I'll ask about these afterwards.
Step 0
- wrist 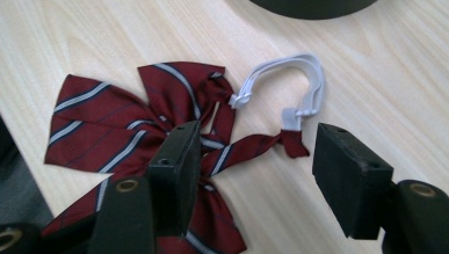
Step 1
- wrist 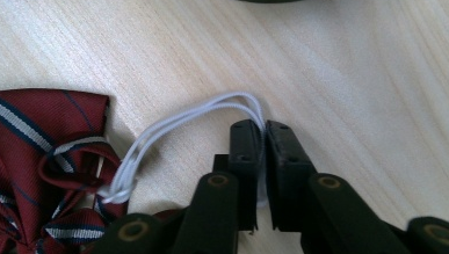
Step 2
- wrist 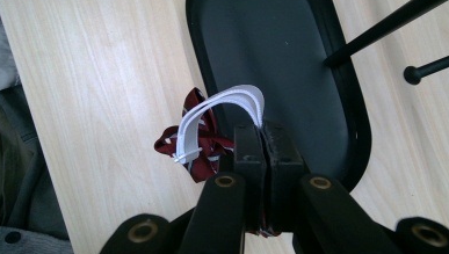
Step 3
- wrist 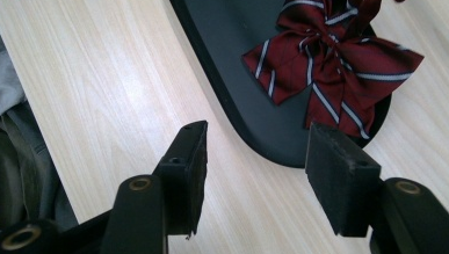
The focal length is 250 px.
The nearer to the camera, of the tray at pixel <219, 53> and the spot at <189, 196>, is the spot at <189, 196>.
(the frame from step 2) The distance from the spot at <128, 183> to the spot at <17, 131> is 8.3 in.
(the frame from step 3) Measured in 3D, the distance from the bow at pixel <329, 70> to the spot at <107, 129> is 9.3 in.
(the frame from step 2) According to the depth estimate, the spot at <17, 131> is 14.4 in from the camera.
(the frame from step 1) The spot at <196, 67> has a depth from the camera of 4.2 in.
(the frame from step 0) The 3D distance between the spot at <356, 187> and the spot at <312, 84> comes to 4.4 in.
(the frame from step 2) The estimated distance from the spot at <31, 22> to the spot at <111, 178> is 7.8 in.
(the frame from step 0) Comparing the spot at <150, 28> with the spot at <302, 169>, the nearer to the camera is the spot at <302, 169>.
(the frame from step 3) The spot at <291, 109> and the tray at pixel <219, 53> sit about 3.8 in from each other.
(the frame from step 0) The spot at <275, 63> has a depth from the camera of 6.7 in.
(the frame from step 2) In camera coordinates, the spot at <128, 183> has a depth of 11.4 in.
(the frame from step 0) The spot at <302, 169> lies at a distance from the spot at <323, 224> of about 1.4 in.
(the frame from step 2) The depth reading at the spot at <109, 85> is 11.4 in.
